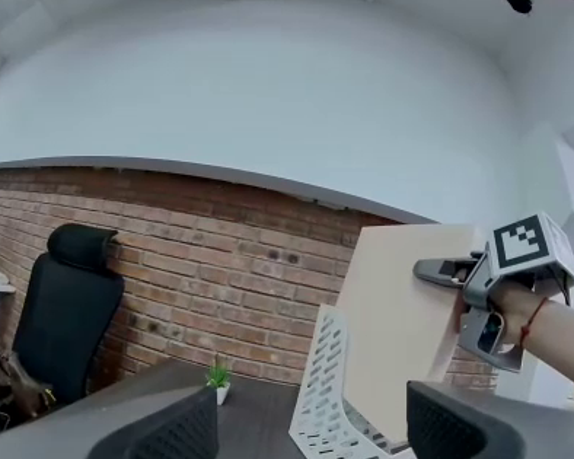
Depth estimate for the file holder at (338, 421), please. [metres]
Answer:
0.263 m
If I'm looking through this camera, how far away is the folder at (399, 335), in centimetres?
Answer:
25.7 cm
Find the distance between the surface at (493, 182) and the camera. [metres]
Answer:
0.758 m
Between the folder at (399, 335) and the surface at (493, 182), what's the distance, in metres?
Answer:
0.992 m
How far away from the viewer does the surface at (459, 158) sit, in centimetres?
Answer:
78.5 cm
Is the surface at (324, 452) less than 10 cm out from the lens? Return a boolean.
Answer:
false
